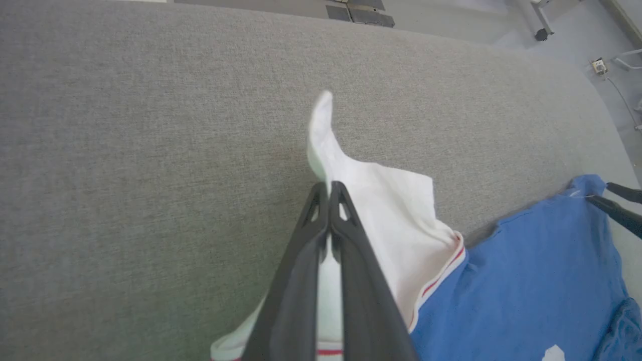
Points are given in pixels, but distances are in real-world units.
From the spot at pixel (356,75) to the spot at pixel (177,317) it is 20 centimeters.
Looking at the spot at pixel (541,141) and the spot at pixel (436,175), the camera sits closer to the spot at pixel (436,175).
Of the spot at pixel (122,18) and the spot at pixel (99,239), the one sitting further away is the spot at pixel (122,18).
Of the two, the spot at pixel (356,75) and the spot at pixel (156,139), the farther is the spot at pixel (356,75).
From the lens, the spot at pixel (177,317) is about 11 centimeters away.
Taking depth into account, the spot at pixel (122,18) and the spot at pixel (541,141) are 42 centimeters apart.
